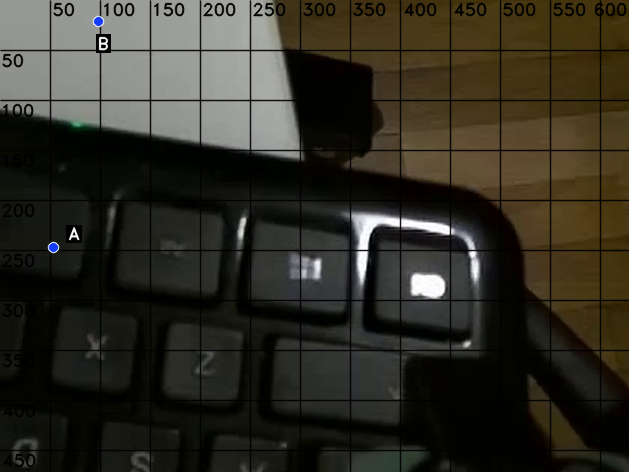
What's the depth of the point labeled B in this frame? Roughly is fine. 9 inches.
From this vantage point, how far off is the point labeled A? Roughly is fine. 8 inches.
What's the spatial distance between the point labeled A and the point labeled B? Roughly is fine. 2 inches.
